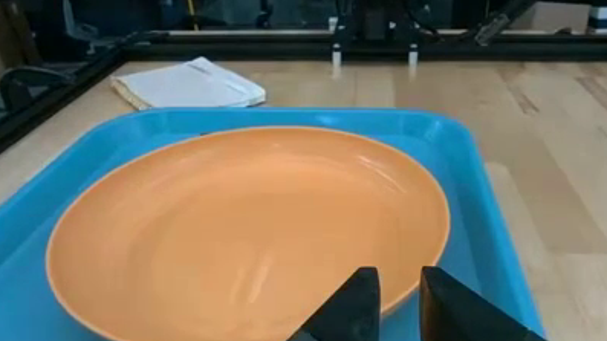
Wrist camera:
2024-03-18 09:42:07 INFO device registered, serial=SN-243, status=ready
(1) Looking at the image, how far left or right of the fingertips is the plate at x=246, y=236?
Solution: Left: 8.6 cm
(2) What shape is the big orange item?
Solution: Oval or round
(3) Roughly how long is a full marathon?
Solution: About 42 kilometres
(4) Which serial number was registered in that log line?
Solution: The serial number is SN-243.
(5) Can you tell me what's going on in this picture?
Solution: An orange plate sits in a blue tray on a light wooden surface, with black gripper fingers in front and a folded white cloth or paper behind.
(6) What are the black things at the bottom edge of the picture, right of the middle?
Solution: The gripper's fingers
